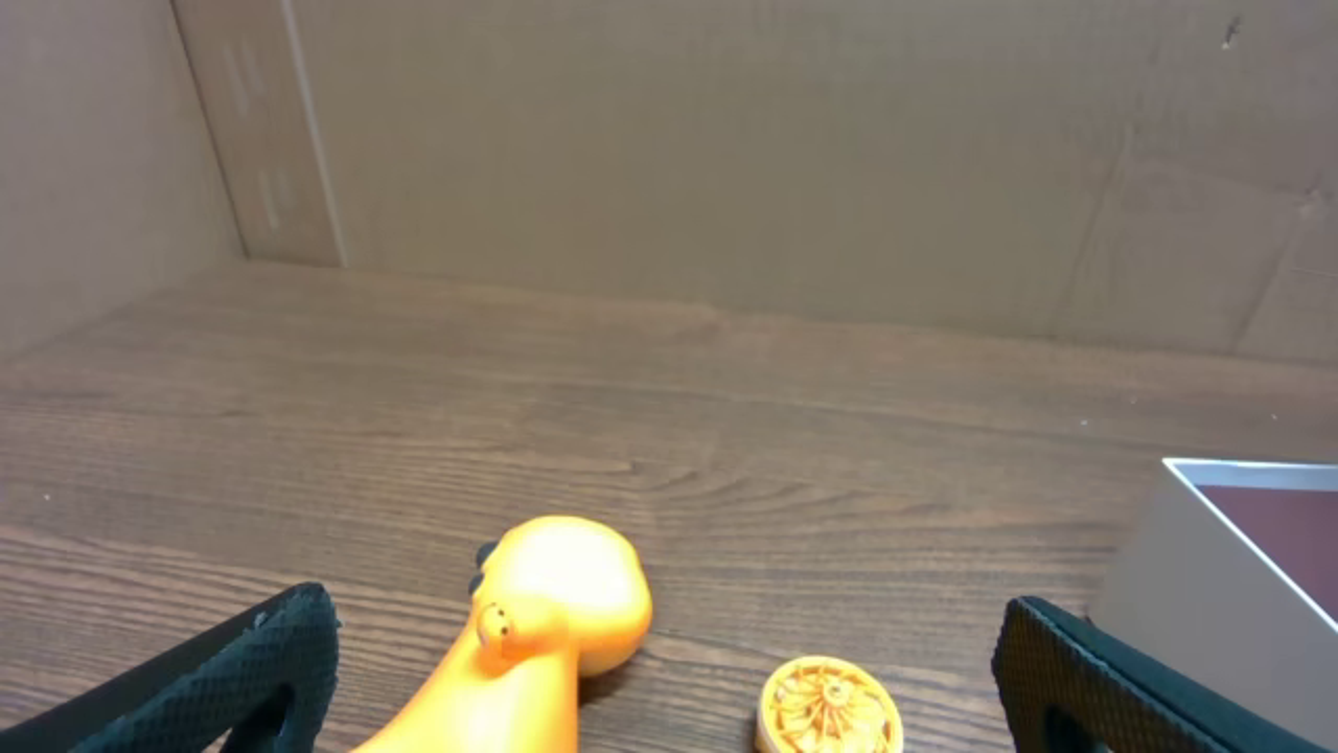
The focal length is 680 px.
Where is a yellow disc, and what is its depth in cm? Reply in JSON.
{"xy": [824, 703], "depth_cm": 24.8}
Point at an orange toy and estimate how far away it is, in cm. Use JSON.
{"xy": [559, 615], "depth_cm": 23.1}
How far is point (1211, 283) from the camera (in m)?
0.543
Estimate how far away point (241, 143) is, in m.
0.614
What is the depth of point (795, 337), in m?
0.572
